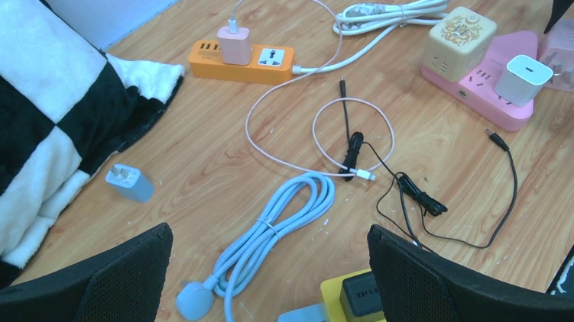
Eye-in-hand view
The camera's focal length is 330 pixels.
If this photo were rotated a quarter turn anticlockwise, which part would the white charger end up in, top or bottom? top
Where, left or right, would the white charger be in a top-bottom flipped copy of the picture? right
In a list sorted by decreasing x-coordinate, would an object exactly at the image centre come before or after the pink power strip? after
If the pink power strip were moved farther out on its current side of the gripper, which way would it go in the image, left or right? right
